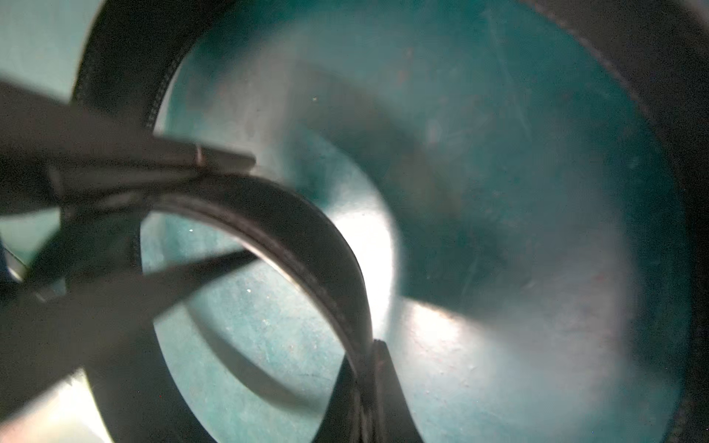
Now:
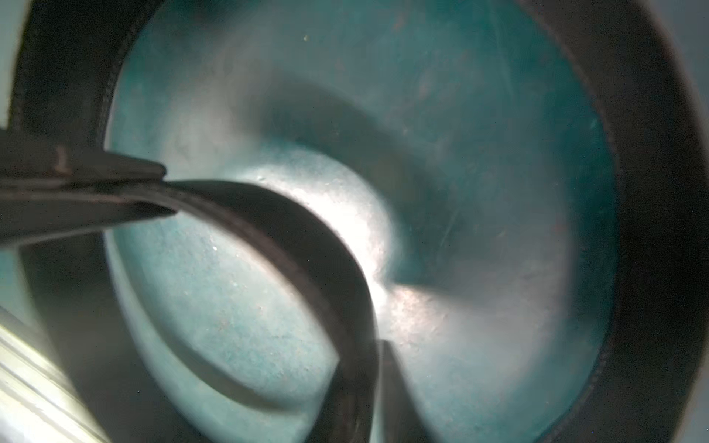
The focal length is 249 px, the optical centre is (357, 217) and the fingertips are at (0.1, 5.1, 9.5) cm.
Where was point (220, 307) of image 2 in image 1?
[256, 343]
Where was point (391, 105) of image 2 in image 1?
[401, 154]
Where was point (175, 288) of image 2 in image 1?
[218, 323]
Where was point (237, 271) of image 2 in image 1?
[269, 311]
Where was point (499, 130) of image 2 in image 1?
[518, 175]
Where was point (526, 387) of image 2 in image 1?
out of view
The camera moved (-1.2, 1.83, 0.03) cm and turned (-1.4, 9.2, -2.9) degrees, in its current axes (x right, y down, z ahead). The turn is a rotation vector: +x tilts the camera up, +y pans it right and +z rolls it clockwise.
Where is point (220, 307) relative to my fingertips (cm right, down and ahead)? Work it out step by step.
Same point in image 1: (256, 343)
Lens distortion: small
Corrected for the turn = (256, 343) rotated by (1.4, -9.2, 2.9) degrees = (201, 339)
Disparity in y = 339 − 307 = 32 px
Pixels from centre = 339 − 217 = 122 px
Depth = (focal length × move down − pixels from centre × move ahead) ÷ disparity = (249 × 1.83 − 122 × 0.03) ÷ 32 = (455.67 − 3.66) ÷ 32 = 452.01 ÷ 32 = 14.1 cm
Right of the camera ≈ -7.8 cm
Down from the camera ≈ 4.8 cm
Offset = (right, down, depth) − fingertips = (-7.8, 4.8, 14.1) − (0.1, 5.1, 9.5) = (-7.9, -0.3, 4.6) cm
Would closing now pinch that exact spot? no
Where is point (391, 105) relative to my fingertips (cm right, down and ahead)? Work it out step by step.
Same point in image 1: (401, 154)
Lens distortion: small
Corrected for the turn = (401, 154) rotated by (1.4, -9.2, 2.9) degrees = (364, 150)
Disparity in y = 150 − 105 = 45 px
Pixels from centre = 150 − 217 = -67 px
Depth = (focal length × move down − pixels from centre × move ahead) ÷ disparity = (249 × 1.83 − (-67) × 0.03) ÷ 45 = (455.67 − (-2.01)) ÷ 45 = 457.68 ÷ 45 = 10.2 cm
Right of the camera ≈ 1.4 cm
Down from the camera ≈ -4.3 cm
Offset = (right, down, depth) − fingertips = (1.4, -4.3, 10.2) − (0.1, 5.1, 9.5) = (1.3, -9.4, 0.7) cm
Would closing now pinch that exact spot? no
